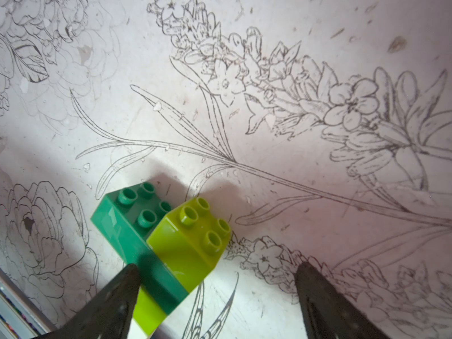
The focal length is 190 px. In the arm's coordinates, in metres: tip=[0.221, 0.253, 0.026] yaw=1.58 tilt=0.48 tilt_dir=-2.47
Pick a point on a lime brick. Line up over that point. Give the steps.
Lime brick: pixel (194, 243)
Going straight down, the gripper lands at: (229, 253)
Offset right in the image ≈ -0.009 m
Offset up in the image ≈ 0.018 m
Image right, in the arm's axes = (cos(yaw), sin(yaw)) = (cos(1.58), sin(1.58)) = (-0.009, 1.000)
Image up, in the arm's axes = (-sin(yaw), cos(yaw)) = (-1.000, -0.009)
Move = offset right · image right + offset up · image up = -0.009 · (-0.009, 1.000) + 0.018 · (-1.000, -0.009) = (-0.018, -0.009) m
Target = tip + move = (0.221, 0.253) + (-0.018, -0.009) = (0.203, 0.244) m
Distance to move = √((-0.018)² + (-0.009)²) = 0.02012 m
Lined up before the move (within 0.02 m)? 0.02012 ≥ 0.02, so no
